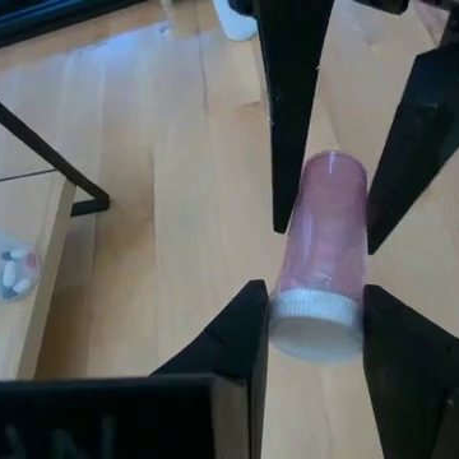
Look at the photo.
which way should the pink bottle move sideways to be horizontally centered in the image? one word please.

Left

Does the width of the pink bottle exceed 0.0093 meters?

Yes

